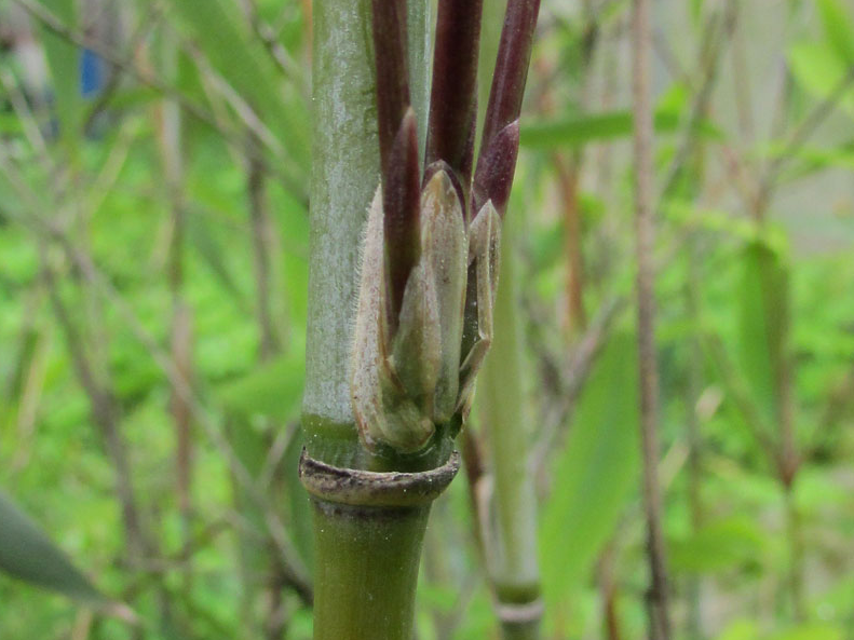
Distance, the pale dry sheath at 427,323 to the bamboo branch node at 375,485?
16 millimetres
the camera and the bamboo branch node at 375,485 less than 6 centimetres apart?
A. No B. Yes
A
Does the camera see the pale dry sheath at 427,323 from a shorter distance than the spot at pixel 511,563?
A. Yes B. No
A
